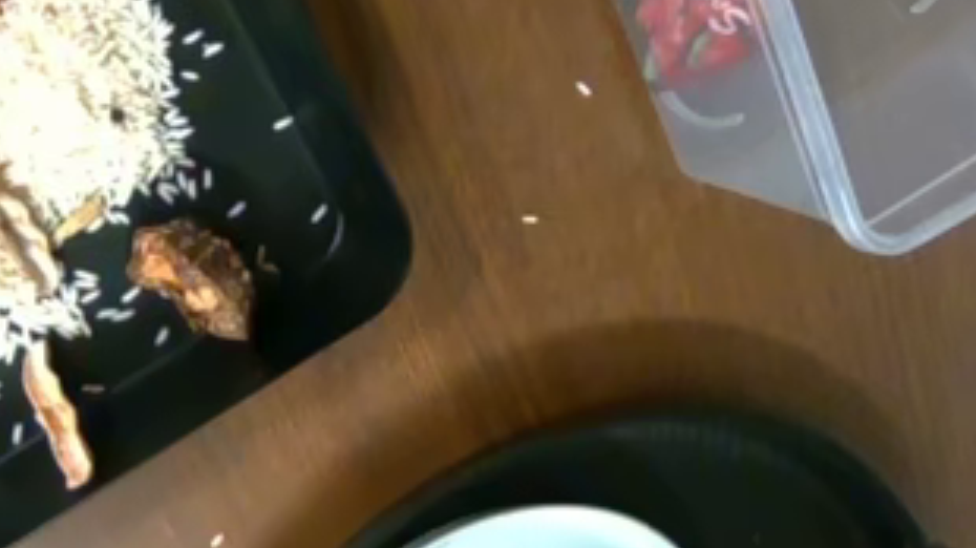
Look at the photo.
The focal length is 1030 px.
Tip to tip, the brown chunk located at x=190, y=269 measures about 1.6 inches.
The depth of the red snack wrapper is 12.1 inches.
The brown chunk located at x=190, y=269 lies at roughly 12.1 inches from the camera.
To grasp the brown chunk located at x=190, y=269, the gripper must open about 1.0 inches.
